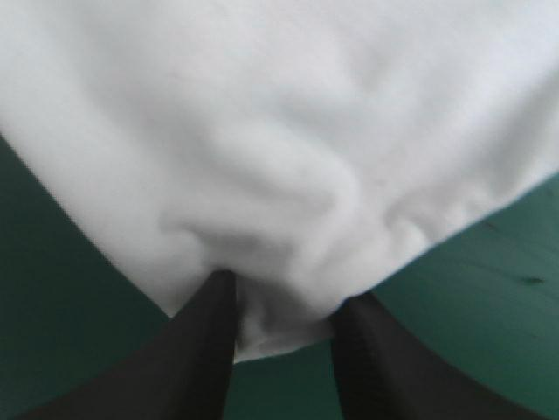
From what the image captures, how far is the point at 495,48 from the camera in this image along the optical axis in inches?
3.46

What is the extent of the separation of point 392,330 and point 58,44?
98mm

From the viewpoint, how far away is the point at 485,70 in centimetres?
8.9

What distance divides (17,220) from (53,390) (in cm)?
6.6

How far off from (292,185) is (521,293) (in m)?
0.061

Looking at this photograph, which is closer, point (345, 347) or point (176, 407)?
point (176, 407)

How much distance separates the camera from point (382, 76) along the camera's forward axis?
93mm

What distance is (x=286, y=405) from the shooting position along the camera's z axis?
13.3 cm

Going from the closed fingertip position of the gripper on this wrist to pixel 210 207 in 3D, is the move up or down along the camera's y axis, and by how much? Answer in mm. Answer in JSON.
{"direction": "up", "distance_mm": 28}

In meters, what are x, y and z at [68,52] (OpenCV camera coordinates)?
(-0.049, -0.032, 0.101)

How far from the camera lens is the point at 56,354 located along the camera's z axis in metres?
0.141

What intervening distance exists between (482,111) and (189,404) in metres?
0.080

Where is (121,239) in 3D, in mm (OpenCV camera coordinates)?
(-42, 13, 115)

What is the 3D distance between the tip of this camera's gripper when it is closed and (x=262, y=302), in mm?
7

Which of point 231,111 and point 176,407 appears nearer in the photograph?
point 176,407

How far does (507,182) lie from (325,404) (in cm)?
8.3

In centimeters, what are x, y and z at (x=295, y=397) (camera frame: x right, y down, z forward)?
(0.5, 6.3, 13.2)

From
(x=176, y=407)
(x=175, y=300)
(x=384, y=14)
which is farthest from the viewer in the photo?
(x=175, y=300)

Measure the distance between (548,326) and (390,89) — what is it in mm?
71

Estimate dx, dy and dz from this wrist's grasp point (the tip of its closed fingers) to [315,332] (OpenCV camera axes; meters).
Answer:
(0.009, 0.008, -0.001)

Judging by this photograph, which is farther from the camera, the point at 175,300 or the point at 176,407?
the point at 175,300

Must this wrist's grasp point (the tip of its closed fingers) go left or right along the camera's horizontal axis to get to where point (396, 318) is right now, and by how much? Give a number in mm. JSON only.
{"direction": "right", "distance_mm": 30}

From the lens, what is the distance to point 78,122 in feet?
0.348

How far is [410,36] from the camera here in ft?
0.294

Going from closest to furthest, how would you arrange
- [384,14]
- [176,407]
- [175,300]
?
[176,407] < [384,14] < [175,300]

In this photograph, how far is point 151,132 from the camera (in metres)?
0.106

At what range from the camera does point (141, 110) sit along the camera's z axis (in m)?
0.105
